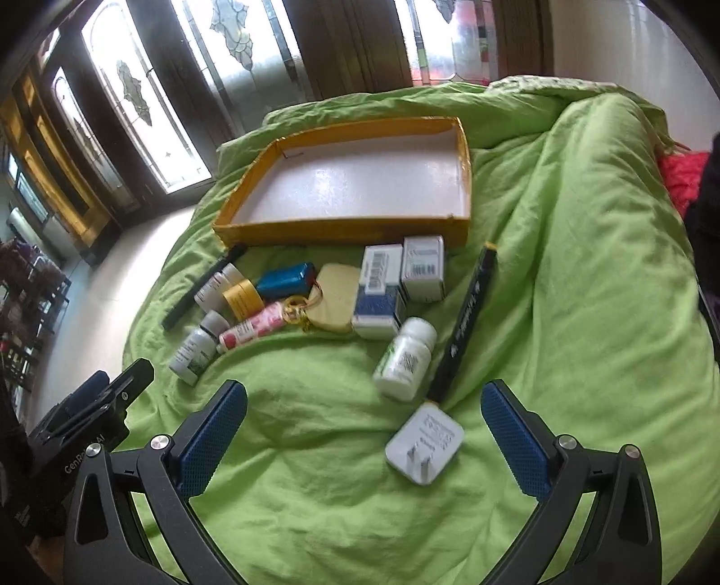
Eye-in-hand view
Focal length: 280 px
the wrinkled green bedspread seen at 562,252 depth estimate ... 16 centimeters
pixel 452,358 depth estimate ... 19 centimeters
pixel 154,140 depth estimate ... 111 centimeters
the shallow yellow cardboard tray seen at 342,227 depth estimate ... 27 centimeters
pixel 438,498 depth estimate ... 15 centimeters
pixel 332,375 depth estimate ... 22 centimeters
